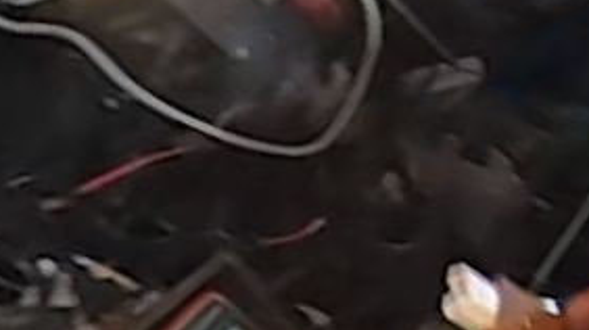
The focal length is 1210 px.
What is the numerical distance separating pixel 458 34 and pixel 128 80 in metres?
0.346

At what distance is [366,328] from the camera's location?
3.036 feet

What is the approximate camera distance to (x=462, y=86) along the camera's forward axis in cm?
102.8

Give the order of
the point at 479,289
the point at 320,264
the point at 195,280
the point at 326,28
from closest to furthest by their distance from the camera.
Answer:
the point at 479,289 < the point at 195,280 < the point at 320,264 < the point at 326,28

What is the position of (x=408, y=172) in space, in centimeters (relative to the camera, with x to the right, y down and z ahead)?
(9.0, 0.6, 95.4)

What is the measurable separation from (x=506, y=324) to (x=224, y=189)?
19.73 inches

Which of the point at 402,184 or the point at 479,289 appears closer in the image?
the point at 479,289

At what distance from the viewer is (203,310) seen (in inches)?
31.73

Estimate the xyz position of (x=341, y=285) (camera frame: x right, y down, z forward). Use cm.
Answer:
(3.6, 9.1, 91.2)

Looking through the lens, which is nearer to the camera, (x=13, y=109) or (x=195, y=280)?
(x=195, y=280)

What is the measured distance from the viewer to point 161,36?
1032mm

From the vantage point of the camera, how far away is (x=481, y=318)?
51.8 cm

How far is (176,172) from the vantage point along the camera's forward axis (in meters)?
0.984

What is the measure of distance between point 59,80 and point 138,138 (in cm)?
7.7

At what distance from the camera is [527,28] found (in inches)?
42.96

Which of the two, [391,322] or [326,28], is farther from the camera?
[326,28]

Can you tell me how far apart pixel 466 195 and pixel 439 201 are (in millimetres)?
27

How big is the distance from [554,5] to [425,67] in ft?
0.438

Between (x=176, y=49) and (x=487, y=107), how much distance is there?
271mm

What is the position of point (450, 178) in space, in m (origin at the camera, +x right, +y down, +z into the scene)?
(0.122, 0.011, 0.942)

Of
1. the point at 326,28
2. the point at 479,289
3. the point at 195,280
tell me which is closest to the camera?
the point at 479,289

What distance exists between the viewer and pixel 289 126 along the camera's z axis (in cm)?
102.1

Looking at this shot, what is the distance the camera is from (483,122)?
1.045m
